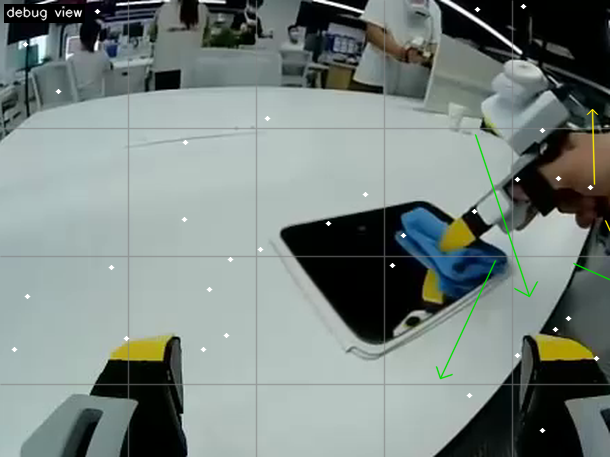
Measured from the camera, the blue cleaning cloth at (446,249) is 27.2 centimetres away.
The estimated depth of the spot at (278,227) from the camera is 32.7 centimetres.
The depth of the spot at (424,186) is 46.9 centimetres.
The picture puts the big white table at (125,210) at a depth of 32.0 centimetres.
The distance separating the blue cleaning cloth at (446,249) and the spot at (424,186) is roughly 22.7 centimetres.
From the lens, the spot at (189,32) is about 185.9 centimetres away.
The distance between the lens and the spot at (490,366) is 18.7 centimetres.
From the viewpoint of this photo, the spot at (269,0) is 408.2 centimetres away.
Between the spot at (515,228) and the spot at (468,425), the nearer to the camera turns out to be the spot at (468,425).
